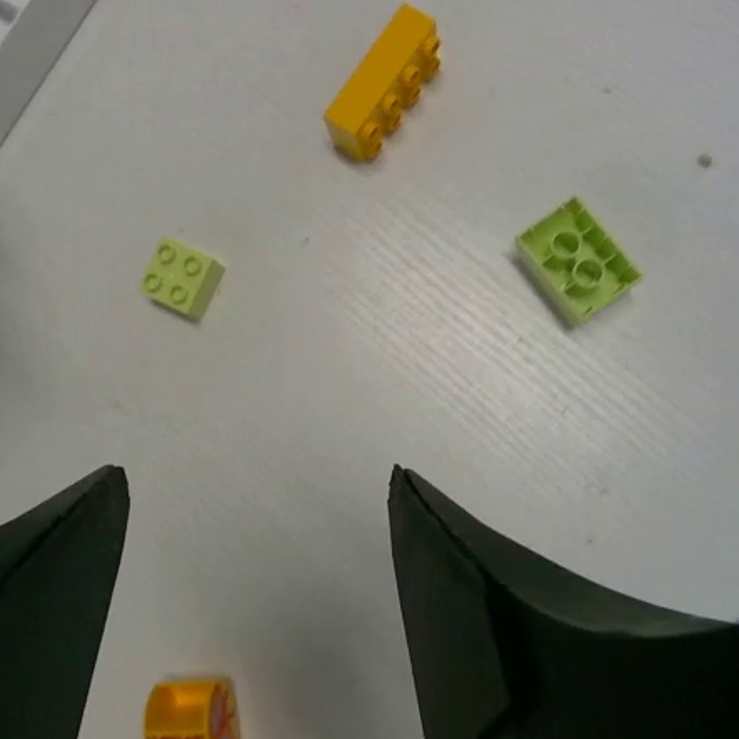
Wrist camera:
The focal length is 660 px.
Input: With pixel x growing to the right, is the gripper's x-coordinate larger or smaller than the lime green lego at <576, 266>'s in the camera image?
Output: smaller
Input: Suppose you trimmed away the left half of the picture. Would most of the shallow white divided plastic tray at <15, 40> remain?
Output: no
